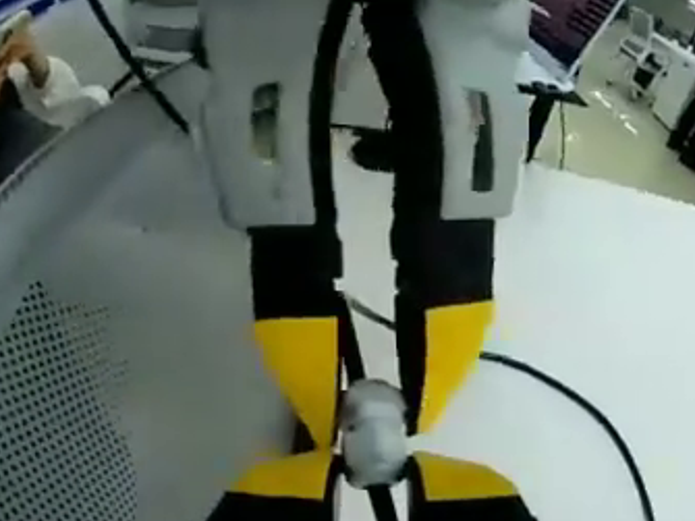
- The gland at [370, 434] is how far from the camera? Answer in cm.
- The camera is 11.0 cm from the gland at [370, 434].
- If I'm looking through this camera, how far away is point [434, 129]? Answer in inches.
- Close to 4.1 in.
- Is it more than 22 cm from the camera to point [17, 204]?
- No.
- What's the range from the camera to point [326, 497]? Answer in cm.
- Its depth is about 8.7 cm.
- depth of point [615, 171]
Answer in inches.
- Maybe 92.6 in.
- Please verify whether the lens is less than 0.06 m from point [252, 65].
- No.
